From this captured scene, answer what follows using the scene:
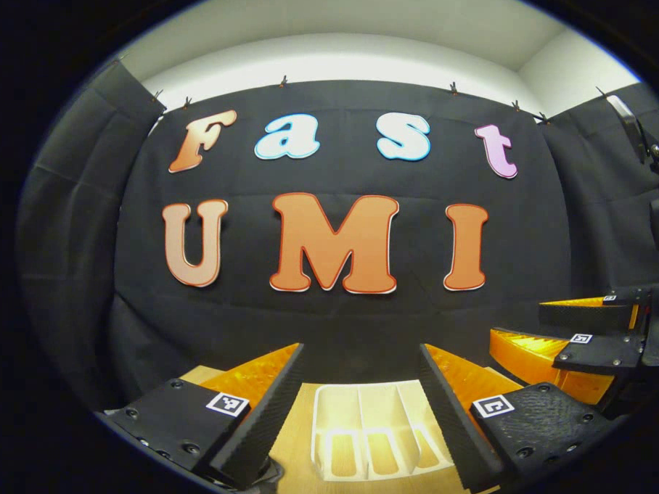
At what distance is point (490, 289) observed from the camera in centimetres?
48.3

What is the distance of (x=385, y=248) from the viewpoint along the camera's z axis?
51.9 centimetres

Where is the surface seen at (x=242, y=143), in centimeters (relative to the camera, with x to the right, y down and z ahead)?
(-25.5, -32.9, 56.7)

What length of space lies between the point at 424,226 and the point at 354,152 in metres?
0.269

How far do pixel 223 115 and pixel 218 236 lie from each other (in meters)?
0.451

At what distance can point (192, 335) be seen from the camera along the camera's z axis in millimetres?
584

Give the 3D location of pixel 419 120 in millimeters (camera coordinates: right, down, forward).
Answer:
(238, -409, 526)

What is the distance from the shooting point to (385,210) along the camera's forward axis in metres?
0.520

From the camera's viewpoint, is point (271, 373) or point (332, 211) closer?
point (271, 373)

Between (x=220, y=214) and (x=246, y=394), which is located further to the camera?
(x=220, y=214)

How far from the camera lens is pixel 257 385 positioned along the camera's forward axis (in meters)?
0.085

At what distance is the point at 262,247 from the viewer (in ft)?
1.819

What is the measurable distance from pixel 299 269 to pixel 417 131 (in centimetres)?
51.2

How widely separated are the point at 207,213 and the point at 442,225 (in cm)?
61.1

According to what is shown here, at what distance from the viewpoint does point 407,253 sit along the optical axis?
51.8 cm

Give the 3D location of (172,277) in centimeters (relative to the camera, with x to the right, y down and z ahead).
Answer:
(-47.8, 10.0, 57.9)

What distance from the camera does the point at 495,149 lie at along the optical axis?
1.583ft

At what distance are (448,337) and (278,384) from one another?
578 mm

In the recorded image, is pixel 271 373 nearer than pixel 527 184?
Yes

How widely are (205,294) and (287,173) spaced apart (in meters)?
0.430

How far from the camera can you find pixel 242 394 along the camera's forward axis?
0.075 metres
